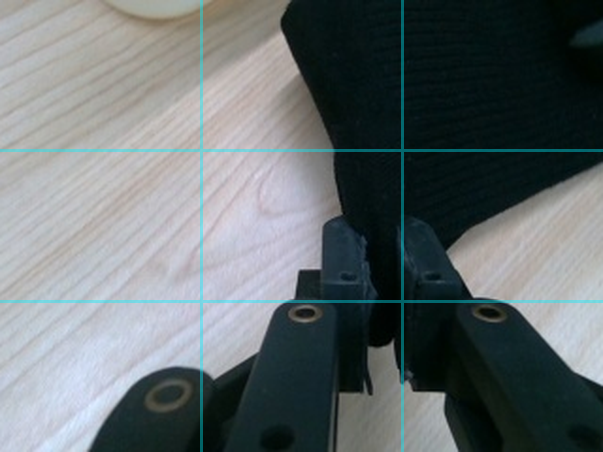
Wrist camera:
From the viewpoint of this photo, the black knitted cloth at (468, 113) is 116 mm away.
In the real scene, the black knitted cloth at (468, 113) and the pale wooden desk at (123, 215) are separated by 108 mm, point to point.
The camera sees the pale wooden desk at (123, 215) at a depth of 129 mm.
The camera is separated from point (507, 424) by 50 mm.
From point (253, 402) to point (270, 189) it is 88 mm.
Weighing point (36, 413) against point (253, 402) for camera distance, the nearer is point (253, 402).
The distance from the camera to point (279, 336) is 65 mm.
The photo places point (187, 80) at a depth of 144 mm.
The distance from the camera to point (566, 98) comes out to 132 mm.
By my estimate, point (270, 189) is 134 mm from the camera.
